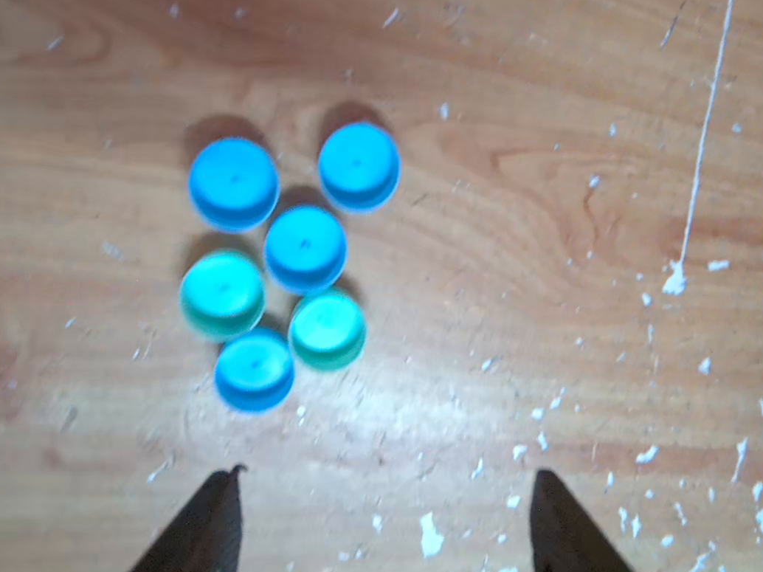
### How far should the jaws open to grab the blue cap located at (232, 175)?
~2.7 cm

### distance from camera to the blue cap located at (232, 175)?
~15.2 cm

